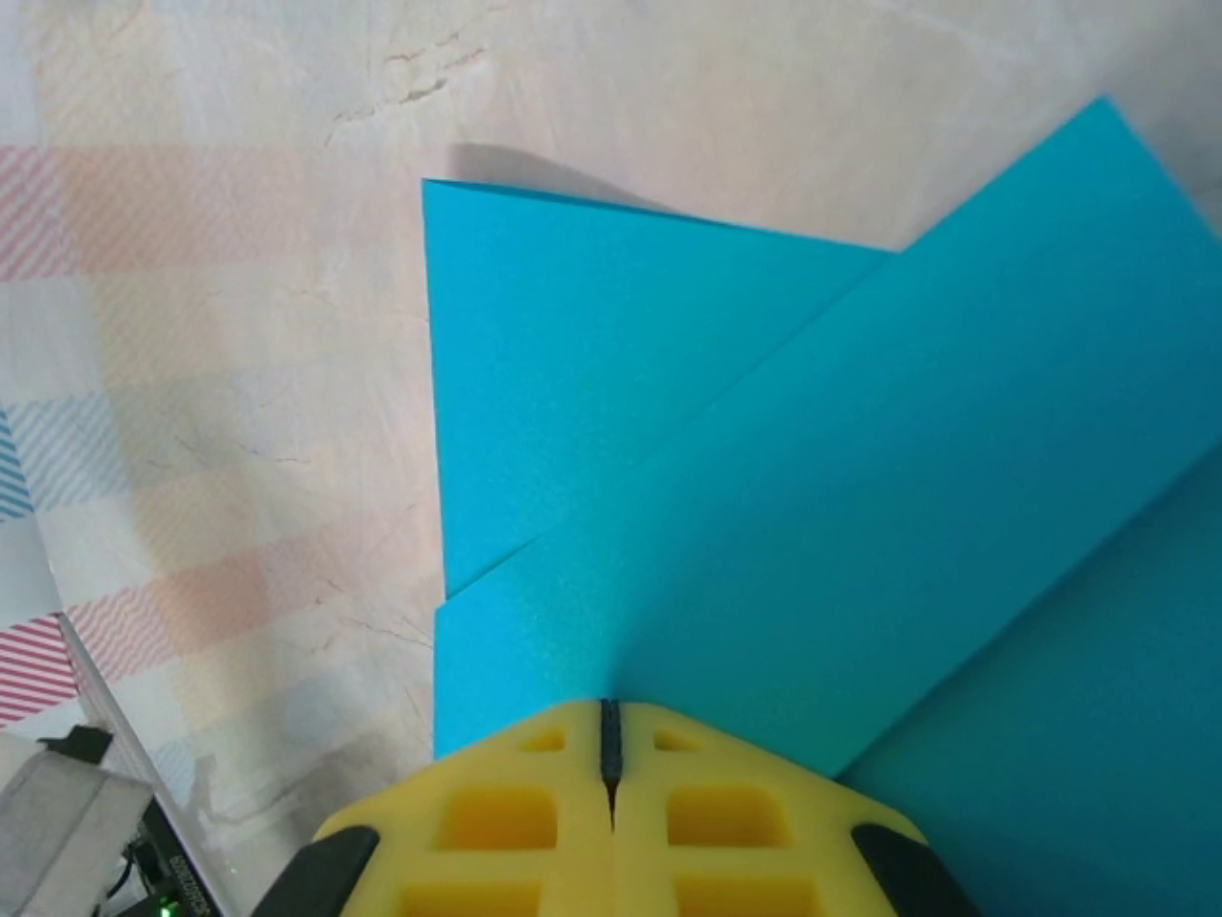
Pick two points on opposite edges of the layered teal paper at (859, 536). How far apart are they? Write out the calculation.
Real size ≈ 3.0 cm
Edge pixels: (739, 382), (959, 665)
Size in pixels = √((959 - 739)² + (665 - 382)²) = 358 px
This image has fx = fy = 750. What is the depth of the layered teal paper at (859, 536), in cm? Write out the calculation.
Depth = focal length · real size / size in pixels = 750 · 3.0 / 358 = 6.3 cm
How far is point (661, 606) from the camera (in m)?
0.08
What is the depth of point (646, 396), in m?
0.08
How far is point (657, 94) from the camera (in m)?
0.07
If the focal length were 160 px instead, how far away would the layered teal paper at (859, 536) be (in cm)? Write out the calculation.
Depth = focal length · real size / size in pixels = 160 · 3.0 / 358 = 1.3 cm
